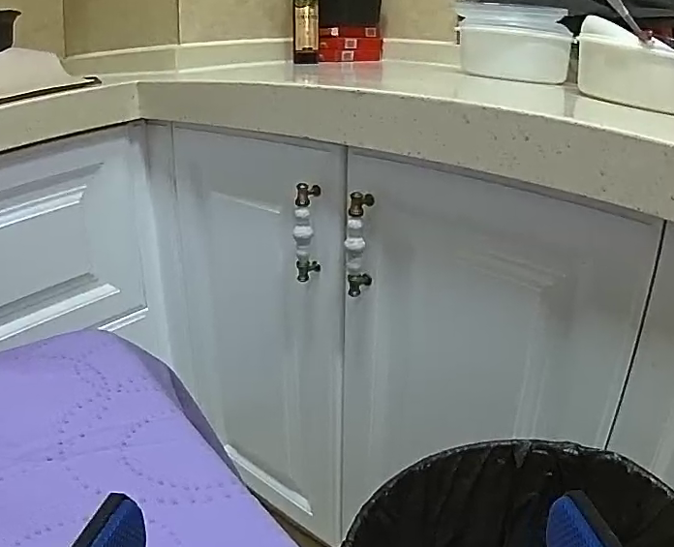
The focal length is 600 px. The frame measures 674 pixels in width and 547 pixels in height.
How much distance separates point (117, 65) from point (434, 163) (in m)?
0.803

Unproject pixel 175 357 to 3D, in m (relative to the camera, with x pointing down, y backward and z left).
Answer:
(0.149, -1.055, 0.294)

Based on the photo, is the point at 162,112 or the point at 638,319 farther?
the point at 162,112

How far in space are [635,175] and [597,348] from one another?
175 millimetres

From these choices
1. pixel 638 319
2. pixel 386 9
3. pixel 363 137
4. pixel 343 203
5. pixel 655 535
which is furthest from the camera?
pixel 386 9

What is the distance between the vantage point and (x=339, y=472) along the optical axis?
832 millimetres

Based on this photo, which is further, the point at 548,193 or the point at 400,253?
the point at 400,253

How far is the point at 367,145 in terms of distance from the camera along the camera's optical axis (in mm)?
595

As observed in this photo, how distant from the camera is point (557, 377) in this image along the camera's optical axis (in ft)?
1.805

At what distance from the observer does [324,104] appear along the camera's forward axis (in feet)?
2.008

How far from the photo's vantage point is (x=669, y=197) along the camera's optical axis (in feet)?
1.320

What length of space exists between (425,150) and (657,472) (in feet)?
1.248

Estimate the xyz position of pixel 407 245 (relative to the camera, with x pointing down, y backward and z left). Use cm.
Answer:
(-3.0, -63.1, -7.4)

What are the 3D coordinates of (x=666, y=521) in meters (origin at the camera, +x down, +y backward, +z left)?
(0.185, -0.383, -0.257)

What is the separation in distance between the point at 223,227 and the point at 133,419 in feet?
1.613

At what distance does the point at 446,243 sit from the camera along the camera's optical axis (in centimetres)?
59.5

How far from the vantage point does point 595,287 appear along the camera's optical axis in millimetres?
501

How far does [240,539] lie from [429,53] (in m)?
1.078

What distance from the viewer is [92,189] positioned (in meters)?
0.853

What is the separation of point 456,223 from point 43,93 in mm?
605

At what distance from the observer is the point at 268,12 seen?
108.1 centimetres

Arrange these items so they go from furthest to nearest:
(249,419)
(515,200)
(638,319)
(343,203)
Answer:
(249,419)
(343,203)
(515,200)
(638,319)
